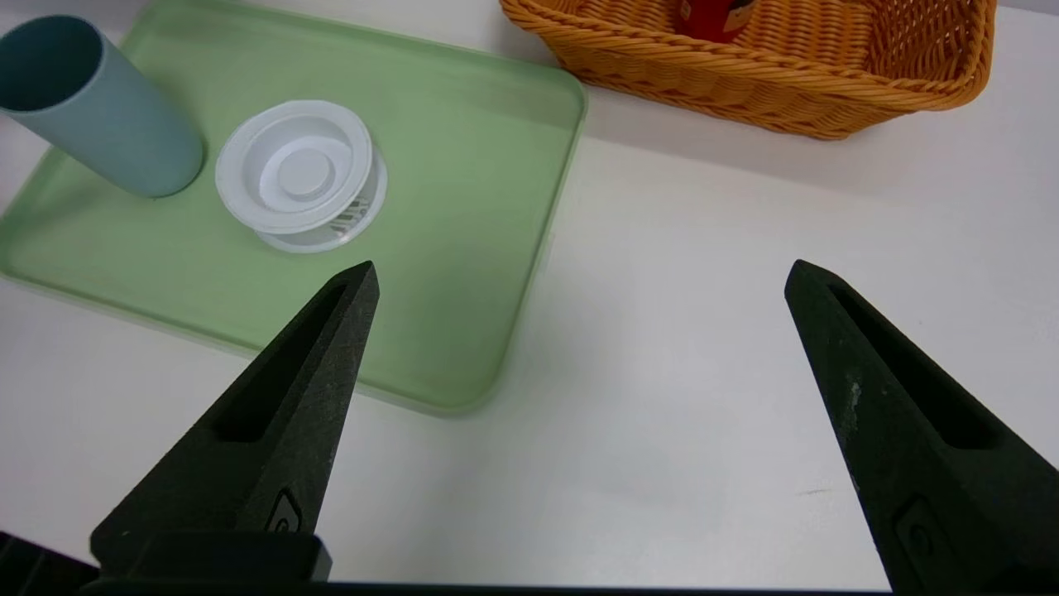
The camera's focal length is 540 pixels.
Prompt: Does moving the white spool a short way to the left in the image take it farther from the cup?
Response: no

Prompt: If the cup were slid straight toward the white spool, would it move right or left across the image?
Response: right

